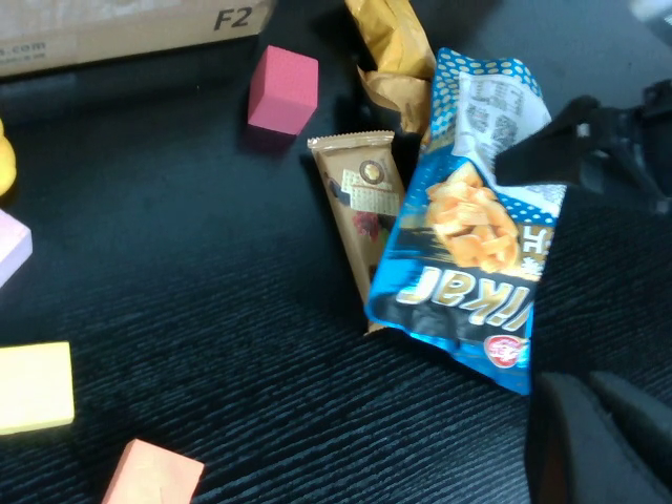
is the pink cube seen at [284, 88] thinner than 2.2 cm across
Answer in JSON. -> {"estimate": false}
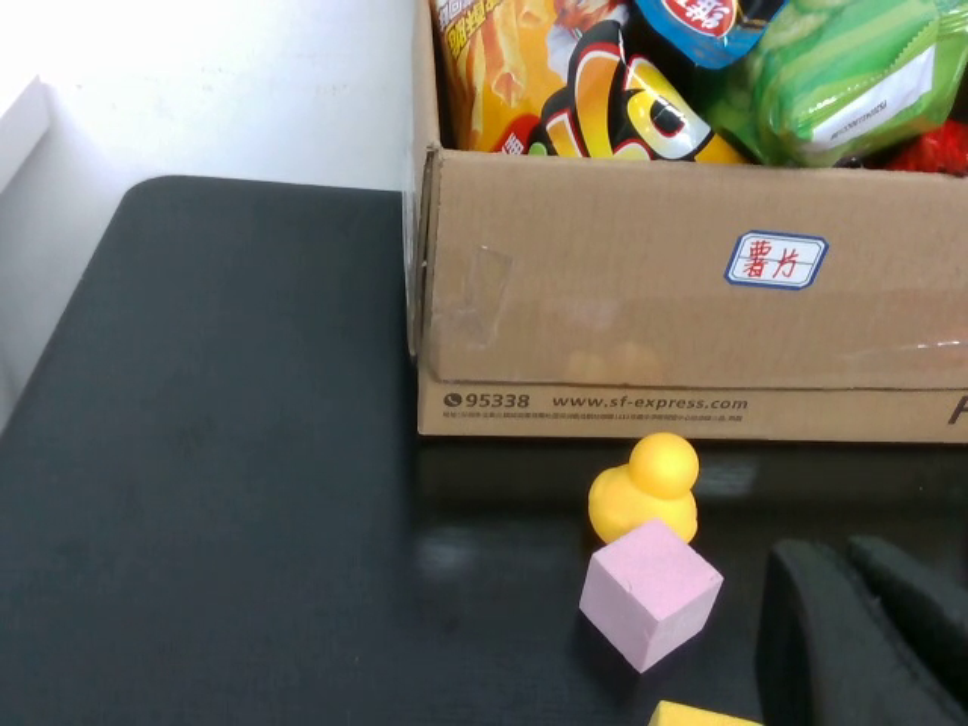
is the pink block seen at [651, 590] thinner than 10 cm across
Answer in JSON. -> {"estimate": true}
